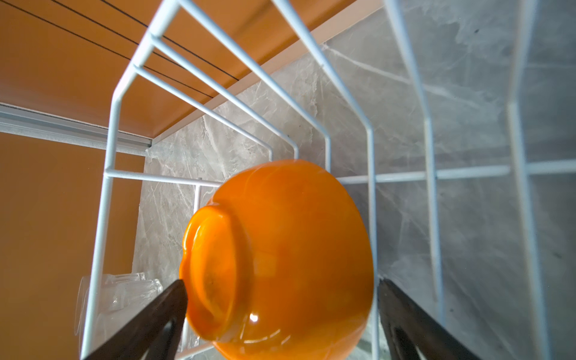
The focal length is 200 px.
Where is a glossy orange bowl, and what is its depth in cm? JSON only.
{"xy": [277, 275], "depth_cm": 7.8}
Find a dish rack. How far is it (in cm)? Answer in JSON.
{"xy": [520, 51], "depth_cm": 9.2}
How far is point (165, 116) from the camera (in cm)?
42.3
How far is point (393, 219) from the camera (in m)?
0.112
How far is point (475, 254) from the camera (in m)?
0.093
